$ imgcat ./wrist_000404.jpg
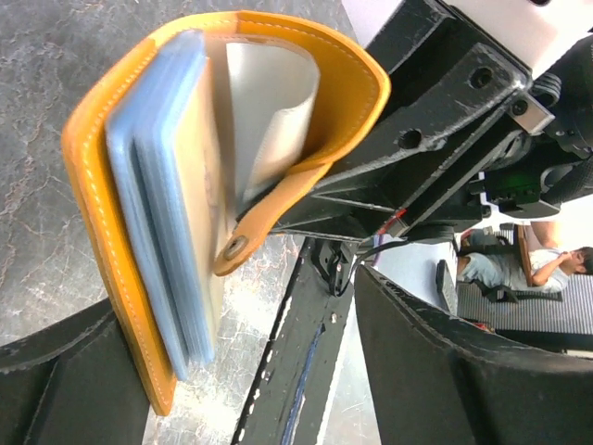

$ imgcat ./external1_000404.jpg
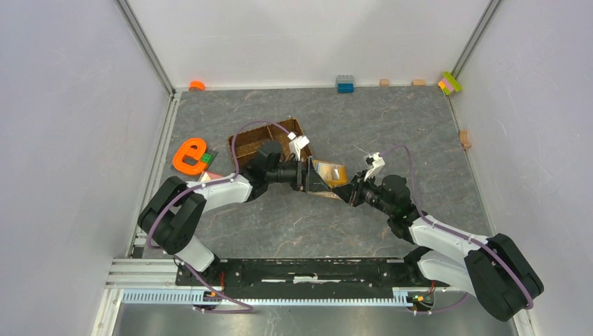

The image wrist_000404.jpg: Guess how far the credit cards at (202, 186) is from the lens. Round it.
0.1 meters
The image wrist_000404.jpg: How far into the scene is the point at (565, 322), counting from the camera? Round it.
3.7 meters
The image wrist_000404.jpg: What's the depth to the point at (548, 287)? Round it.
3.5 meters
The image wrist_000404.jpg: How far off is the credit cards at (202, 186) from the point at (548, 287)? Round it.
4.0 meters
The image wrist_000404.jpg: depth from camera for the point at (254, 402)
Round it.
0.3 meters
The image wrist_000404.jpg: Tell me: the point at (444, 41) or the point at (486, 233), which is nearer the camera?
the point at (444, 41)
